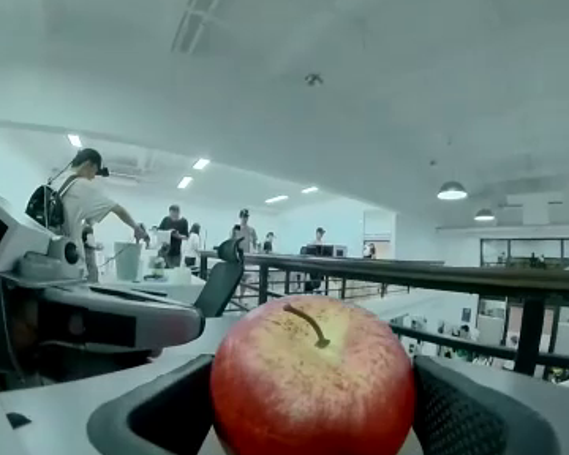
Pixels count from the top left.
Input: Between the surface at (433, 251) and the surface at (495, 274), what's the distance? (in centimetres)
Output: Approximately 625.5 centimetres
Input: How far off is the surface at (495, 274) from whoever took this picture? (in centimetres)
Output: Approximately 48.0 centimetres
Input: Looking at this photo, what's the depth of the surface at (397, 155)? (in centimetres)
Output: Approximately 460.9 centimetres
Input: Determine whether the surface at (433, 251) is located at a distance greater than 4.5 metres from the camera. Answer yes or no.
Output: Yes
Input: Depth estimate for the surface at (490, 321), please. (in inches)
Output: Approximately 196.4 inches
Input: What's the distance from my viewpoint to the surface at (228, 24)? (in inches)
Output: Approximately 93.5 inches
